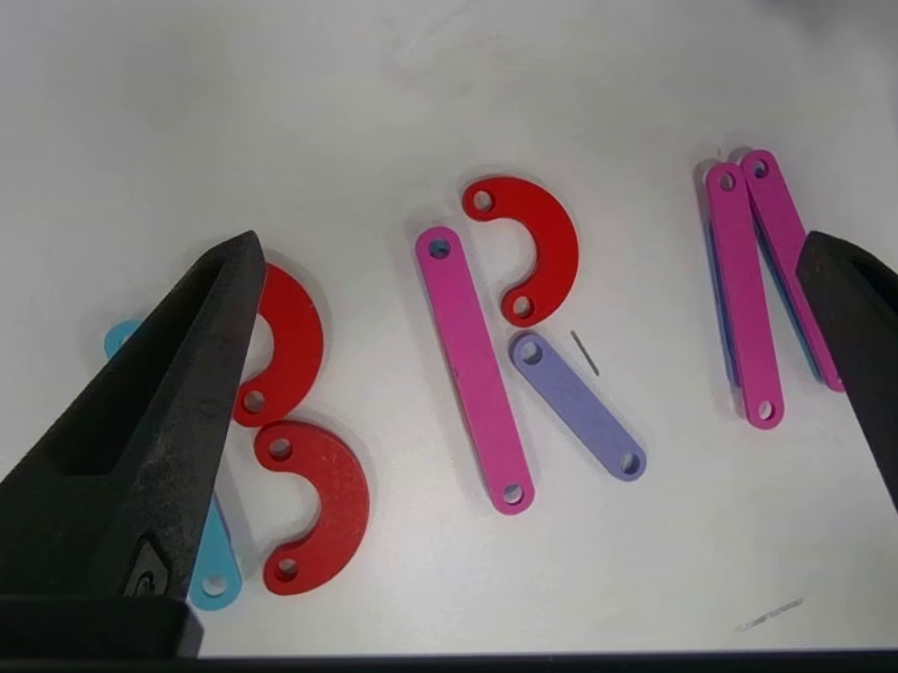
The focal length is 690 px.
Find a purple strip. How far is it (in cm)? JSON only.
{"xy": [579, 407], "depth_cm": 31.8}
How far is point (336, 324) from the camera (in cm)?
29.7
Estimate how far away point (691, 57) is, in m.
0.339
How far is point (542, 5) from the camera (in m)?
0.321
